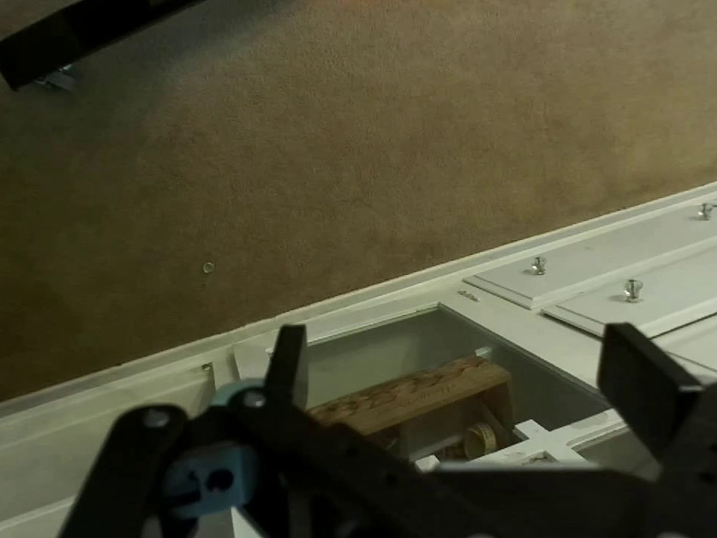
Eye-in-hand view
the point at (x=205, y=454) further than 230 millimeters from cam no
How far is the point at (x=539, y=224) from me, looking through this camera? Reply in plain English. Its depth is about 1301 millimeters.
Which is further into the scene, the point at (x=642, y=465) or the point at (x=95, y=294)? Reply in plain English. The point at (x=95, y=294) is the more distant one.
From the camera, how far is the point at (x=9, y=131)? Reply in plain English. 1001 millimeters or so.
